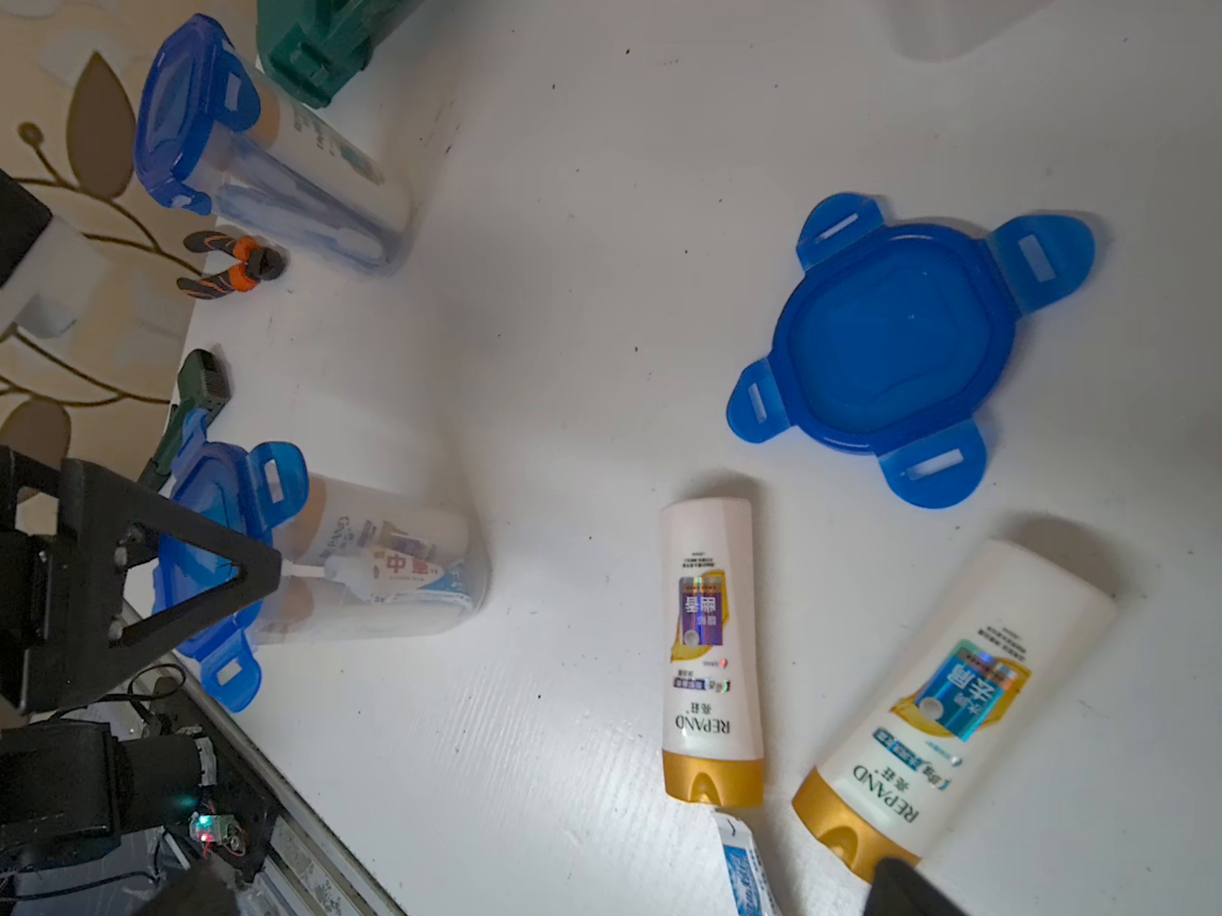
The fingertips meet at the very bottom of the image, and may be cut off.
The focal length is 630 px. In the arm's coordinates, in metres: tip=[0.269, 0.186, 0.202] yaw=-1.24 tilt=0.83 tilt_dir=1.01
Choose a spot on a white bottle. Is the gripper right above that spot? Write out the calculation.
White bottle: pixel (1015, 623)
Going straight down, the gripper lands at: (818, 741)
Gap right in the image: about 0.066 m
Gap up in the image: about 0.042 m
Image right, in the arm's axes = (cos(yaw), sin(yaw)) = (cos(-1.24), sin(-1.24)) = (0.325, -0.946)
Image up, in the arm's axes = (-sin(yaw), cos(yaw)) = (0.946, 0.325)
Move = gap right * image right + gap up * image up = 0.066 * (0.325, -0.946) + 0.042 * (0.946, 0.325) = (0.061, -0.049) m
Target = tip + move = (0.269, 0.186) + (0.061, -0.049) = (0.330, 0.137) m
Distance to move = sqrt(0.061^2 + (-0.049)^2) = 0.078 m
Lined up (within 0.02 m)? 0.078 >= 0.02, so no
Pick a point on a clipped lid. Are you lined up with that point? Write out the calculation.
Clipped lid: pixel (199, 89)
Going straight down, the gripper lands at: (818, 741)
Gap right in the image: about -0.247 m
Gap up in the image: about 0.292 m
Image right, in the arm's axes = (cos(yaw), sin(yaw)) = (cos(-1.24), sin(-1.24)) = (0.325, -0.946)
Image up, in the arm's axes = (-sin(yaw), cos(yaw)) = (0.946, 0.325)
Move = gap right * image right + gap up * image up = -0.247 * (0.325, -0.946) + 0.292 * (0.946, 0.325) = (0.196, 0.329) m
Target = tip + move = (0.269, 0.186) + (0.196, 0.329) = (0.465, 0.515) m
Distance to move = sqrt(0.196^2 + 0.329^2) = 0.383 m
Lined up (within 0.02 m)? 0.383 >= 0.02, so no
